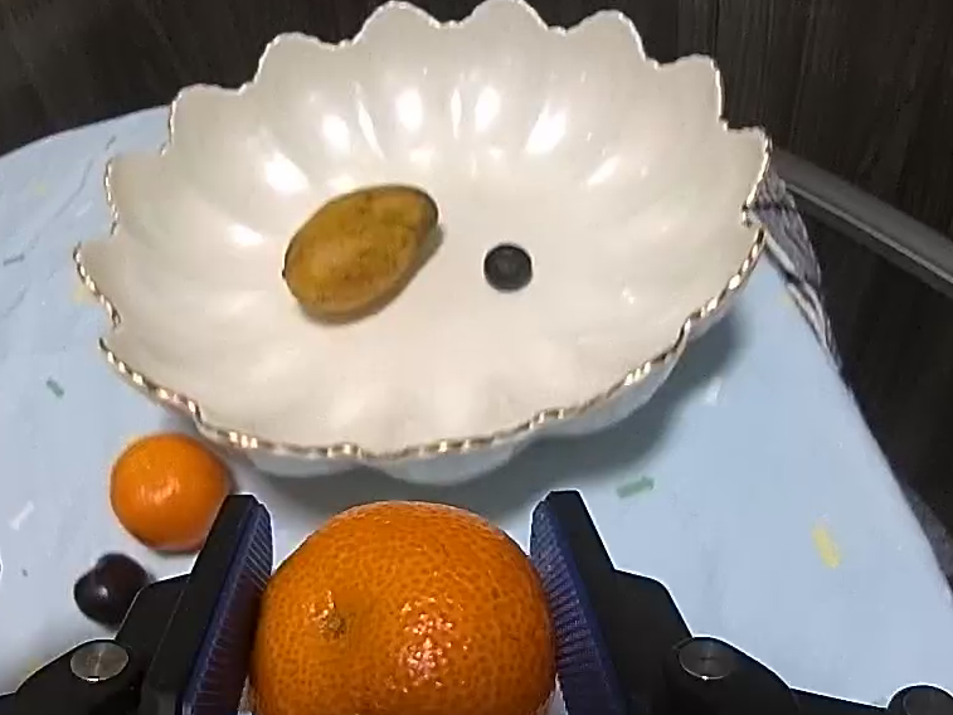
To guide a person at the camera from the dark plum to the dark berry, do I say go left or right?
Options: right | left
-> right
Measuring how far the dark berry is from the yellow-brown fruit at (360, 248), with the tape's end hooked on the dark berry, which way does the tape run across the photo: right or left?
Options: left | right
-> left
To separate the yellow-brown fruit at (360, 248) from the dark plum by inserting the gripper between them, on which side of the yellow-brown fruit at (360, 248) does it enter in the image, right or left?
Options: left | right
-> left
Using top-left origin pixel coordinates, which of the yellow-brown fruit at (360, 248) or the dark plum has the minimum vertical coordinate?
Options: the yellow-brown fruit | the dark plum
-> the yellow-brown fruit
